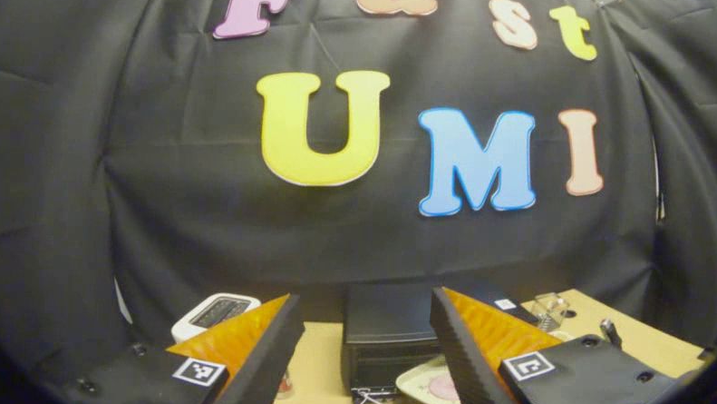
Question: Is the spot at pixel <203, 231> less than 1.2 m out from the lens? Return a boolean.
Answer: True

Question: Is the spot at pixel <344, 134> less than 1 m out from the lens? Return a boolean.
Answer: True

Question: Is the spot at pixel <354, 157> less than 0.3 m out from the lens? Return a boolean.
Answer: False

